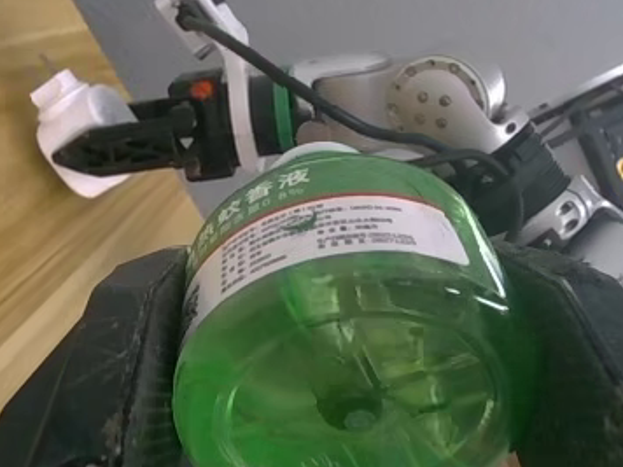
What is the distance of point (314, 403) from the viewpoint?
0.261 ft

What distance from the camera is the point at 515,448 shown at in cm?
8.6

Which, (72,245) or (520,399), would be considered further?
(72,245)

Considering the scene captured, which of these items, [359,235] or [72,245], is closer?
[359,235]

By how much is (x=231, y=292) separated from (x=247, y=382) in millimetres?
11

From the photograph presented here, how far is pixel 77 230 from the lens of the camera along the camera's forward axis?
0.420 m

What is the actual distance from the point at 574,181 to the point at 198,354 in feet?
1.082

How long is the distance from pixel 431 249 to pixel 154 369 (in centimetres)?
3.2

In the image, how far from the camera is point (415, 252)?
0.074 metres

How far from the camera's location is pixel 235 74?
14.45 inches

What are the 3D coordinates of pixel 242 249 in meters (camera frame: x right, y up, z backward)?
(-0.008, -0.002, -0.079)

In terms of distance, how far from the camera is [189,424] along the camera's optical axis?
0.079 meters

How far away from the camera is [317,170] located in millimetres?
88

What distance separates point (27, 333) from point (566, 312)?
1.052 feet

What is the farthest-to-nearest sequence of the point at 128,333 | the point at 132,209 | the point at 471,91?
the point at 132,209 > the point at 471,91 > the point at 128,333

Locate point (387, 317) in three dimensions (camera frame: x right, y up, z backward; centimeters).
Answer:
(0.8, -0.9, -7.2)

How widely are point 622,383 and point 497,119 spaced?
30.0cm

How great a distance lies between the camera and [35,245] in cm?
38.0

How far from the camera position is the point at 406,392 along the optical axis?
0.080m

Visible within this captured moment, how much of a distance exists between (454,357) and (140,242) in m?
0.422

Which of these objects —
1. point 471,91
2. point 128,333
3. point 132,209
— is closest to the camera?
point 128,333

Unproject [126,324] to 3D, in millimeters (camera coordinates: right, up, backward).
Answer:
(-20, -10, -73)

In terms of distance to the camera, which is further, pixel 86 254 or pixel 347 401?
pixel 86 254
